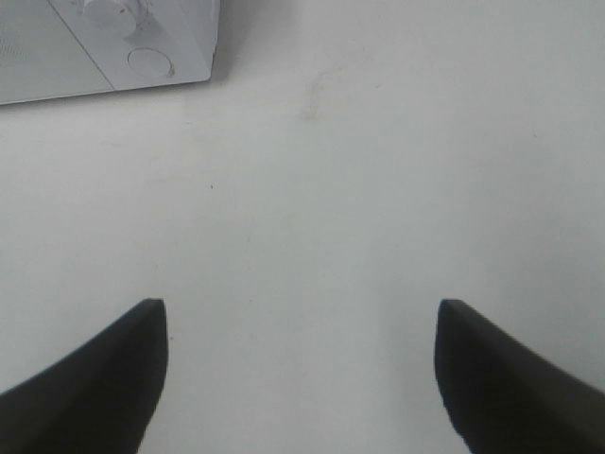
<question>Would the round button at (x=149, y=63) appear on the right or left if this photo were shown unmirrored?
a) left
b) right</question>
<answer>a</answer>
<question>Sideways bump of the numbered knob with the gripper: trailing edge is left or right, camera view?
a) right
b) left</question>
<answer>a</answer>
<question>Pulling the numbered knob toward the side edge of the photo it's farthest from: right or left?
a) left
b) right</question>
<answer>b</answer>
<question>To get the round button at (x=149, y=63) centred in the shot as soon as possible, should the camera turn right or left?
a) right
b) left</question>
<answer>b</answer>
